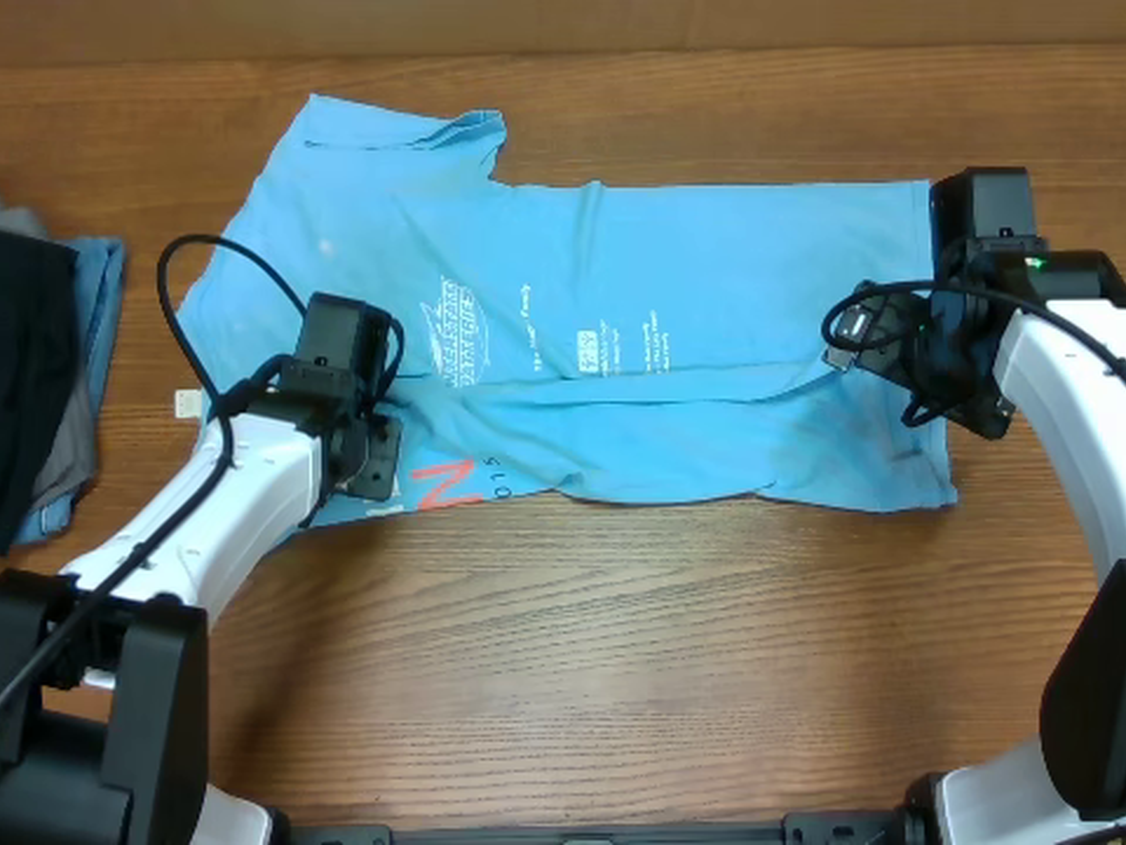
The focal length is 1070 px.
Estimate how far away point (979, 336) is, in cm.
61.3
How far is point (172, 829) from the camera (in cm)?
45.9
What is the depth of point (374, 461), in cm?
81.9
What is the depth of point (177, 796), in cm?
45.7
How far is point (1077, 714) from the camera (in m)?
0.477
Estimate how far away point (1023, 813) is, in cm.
57.7
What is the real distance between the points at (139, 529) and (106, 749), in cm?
10.8
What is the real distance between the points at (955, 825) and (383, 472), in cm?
45.8
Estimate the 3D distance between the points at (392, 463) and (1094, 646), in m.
0.505
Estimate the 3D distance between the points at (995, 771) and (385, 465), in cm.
46.2
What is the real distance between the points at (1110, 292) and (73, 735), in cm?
56.1
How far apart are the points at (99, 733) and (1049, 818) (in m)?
0.464
